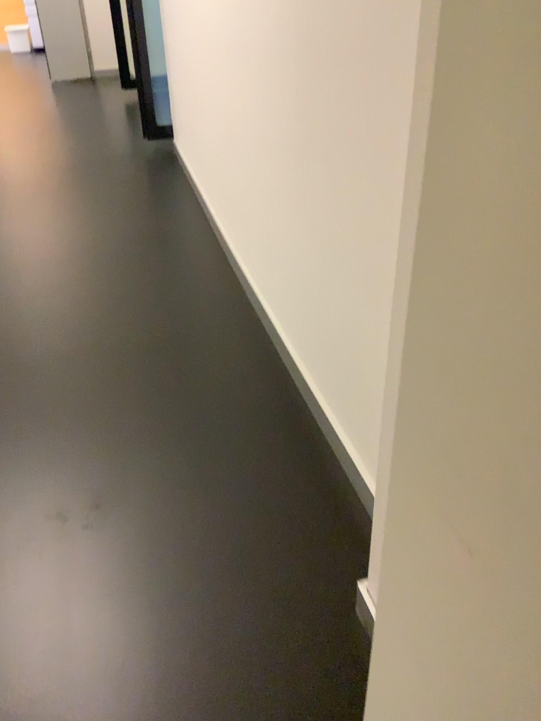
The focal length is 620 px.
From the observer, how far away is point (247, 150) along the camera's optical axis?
6.82 ft

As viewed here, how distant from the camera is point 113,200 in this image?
3420 mm

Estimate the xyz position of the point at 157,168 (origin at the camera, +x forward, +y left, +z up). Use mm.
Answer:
(3918, 720, 1221)

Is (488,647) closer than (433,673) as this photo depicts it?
Yes

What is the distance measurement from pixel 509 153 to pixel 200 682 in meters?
1.09

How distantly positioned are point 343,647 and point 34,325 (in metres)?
1.64

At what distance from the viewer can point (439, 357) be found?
1.70 feet

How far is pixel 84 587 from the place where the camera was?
1328mm

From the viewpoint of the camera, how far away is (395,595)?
0.71 meters

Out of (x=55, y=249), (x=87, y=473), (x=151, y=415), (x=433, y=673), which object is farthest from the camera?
(x=55, y=249)

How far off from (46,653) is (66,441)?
0.64m

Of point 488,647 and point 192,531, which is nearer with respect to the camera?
point 488,647

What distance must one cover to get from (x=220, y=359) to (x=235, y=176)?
735mm

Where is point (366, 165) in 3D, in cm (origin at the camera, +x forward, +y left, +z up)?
(117, -18, 37)

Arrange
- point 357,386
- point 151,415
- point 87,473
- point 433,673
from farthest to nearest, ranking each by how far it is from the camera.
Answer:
1. point 151,415
2. point 87,473
3. point 357,386
4. point 433,673

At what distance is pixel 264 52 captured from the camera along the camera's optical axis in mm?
1714

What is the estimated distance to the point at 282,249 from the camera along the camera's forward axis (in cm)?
185

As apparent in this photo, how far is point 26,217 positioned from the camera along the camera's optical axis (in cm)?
324

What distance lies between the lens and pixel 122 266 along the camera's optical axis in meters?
2.68

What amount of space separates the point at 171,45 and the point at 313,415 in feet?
8.21

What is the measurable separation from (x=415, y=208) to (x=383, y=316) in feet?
2.08

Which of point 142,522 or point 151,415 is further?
point 151,415

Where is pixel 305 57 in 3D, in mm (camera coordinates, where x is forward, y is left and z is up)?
(1398, -79, 687)
